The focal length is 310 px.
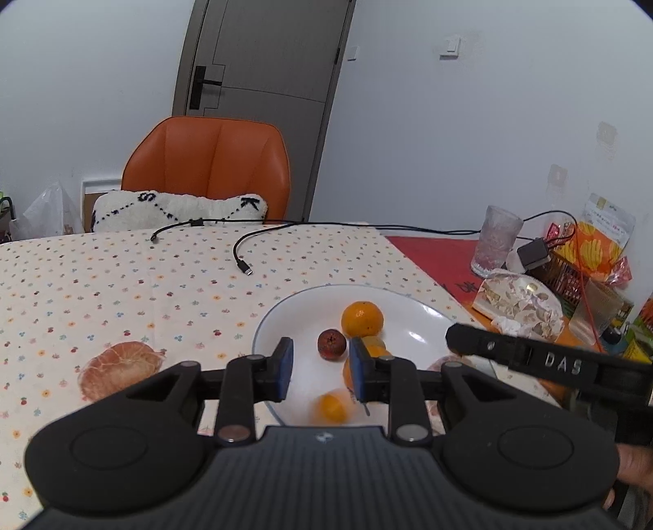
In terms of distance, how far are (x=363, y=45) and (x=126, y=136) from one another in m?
1.32

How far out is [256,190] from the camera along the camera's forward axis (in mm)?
765

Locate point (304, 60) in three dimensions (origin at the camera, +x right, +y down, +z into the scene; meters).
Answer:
(-0.110, -1.179, 1.389)

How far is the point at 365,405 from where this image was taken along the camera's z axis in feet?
0.73

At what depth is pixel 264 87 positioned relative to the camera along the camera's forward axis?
4.559ft

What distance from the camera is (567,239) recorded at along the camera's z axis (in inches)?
21.72

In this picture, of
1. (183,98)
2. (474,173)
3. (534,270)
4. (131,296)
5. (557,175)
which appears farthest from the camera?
(183,98)

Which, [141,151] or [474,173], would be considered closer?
[141,151]

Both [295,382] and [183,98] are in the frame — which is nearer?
[295,382]

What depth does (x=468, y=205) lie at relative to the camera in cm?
91.2

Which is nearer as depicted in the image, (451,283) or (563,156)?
(451,283)

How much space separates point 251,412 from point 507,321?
0.39 meters

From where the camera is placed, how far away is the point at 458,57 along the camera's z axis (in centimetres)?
81.7

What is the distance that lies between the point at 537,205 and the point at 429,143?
0.49 m

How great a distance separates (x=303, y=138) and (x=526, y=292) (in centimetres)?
157.9

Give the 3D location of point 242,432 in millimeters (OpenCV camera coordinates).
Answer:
(-19, 36, 61)

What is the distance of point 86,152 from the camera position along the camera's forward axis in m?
1.12

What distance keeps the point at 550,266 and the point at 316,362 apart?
2.027 ft

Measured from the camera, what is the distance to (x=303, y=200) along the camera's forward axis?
187.0cm

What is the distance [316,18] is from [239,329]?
69.94 inches

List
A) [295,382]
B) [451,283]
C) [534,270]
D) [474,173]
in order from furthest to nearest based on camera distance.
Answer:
1. [474,173]
2. [534,270]
3. [451,283]
4. [295,382]

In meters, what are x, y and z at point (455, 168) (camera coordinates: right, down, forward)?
(0.452, -0.362, 0.941)

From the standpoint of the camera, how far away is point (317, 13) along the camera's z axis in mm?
1244
